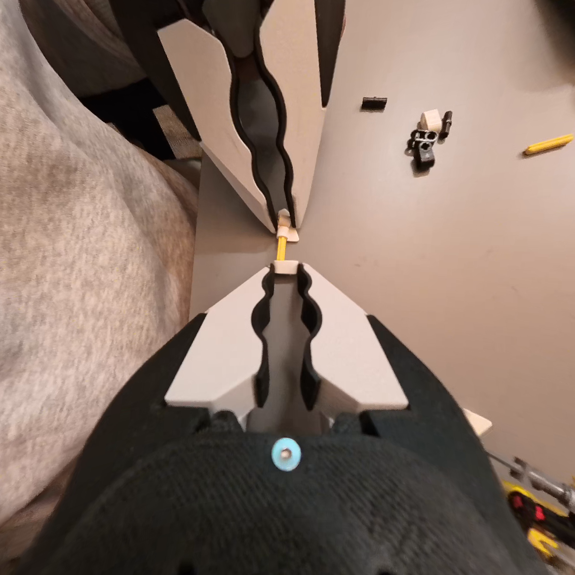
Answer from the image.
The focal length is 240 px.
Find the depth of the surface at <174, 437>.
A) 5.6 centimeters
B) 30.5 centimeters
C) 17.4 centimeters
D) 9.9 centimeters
A) 5.6 centimeters
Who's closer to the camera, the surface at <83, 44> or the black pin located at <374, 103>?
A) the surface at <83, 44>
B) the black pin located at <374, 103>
B) the black pin located at <374, 103>
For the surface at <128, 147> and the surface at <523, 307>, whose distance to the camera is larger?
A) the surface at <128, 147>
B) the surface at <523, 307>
A) the surface at <128, 147>
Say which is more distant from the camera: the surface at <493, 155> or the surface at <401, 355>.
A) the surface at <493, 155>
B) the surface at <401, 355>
A) the surface at <493, 155>
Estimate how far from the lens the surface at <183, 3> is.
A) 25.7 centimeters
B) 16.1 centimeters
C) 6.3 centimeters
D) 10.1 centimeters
D) 10.1 centimeters
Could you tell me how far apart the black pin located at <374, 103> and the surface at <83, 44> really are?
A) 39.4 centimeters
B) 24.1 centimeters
B) 24.1 centimeters
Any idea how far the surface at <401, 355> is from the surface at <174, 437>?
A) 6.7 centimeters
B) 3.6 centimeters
A) 6.7 centimeters
